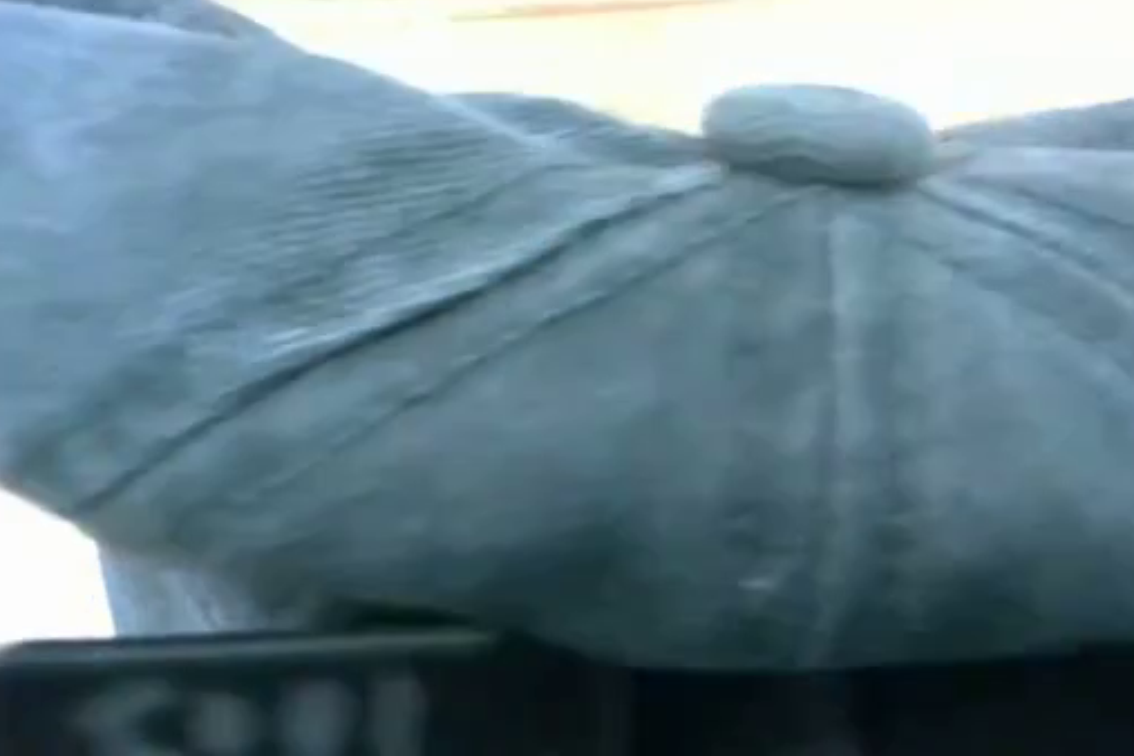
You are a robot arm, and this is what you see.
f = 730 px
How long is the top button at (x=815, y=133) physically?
2.5 cm.
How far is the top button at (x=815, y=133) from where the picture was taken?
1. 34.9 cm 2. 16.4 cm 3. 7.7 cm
3
